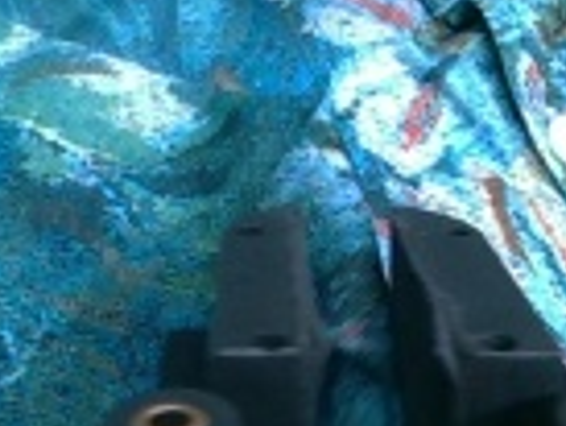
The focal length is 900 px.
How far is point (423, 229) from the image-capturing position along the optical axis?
10.2cm

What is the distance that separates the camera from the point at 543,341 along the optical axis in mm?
78

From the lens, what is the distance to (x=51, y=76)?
0.125 m

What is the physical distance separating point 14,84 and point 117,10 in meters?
0.028

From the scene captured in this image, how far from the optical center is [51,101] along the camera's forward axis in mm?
123

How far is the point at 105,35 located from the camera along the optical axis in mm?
141

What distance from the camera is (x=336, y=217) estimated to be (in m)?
0.110

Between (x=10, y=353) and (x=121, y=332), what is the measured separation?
1.4cm

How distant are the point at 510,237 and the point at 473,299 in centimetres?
6.2

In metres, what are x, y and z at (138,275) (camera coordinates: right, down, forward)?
(-0.019, 0.008, 0.116)

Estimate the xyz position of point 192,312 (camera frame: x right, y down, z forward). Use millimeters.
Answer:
(-12, 13, 116)

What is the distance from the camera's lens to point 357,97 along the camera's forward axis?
0.509 feet

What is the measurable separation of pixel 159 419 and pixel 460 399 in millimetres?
25

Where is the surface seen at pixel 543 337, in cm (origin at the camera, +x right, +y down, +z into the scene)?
(2.3, 1.1, 7.9)

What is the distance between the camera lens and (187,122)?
0.129 m

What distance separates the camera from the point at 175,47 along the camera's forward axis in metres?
0.147

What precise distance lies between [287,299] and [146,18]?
0.077m

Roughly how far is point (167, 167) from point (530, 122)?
6.8 centimetres
